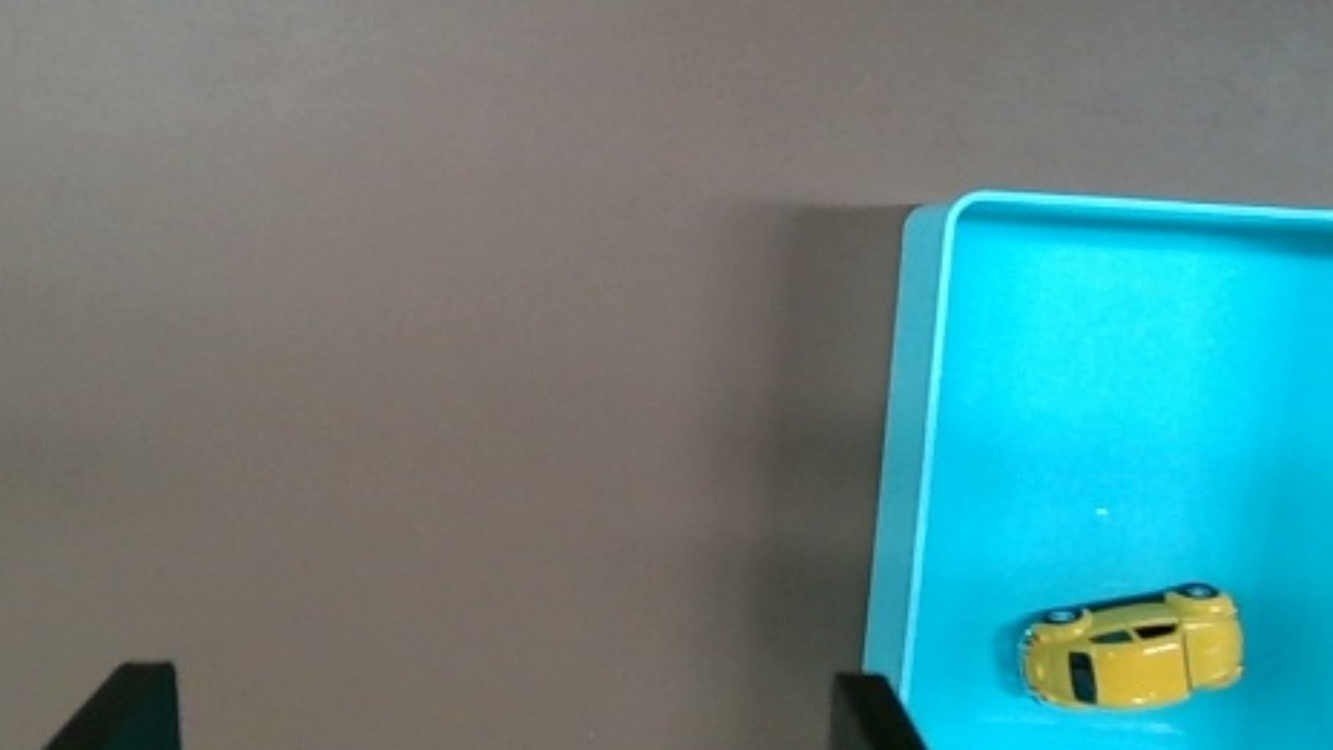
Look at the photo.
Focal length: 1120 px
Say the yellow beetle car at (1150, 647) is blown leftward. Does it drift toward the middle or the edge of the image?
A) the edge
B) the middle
B)
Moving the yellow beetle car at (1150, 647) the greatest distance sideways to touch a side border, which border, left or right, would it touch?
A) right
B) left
B)
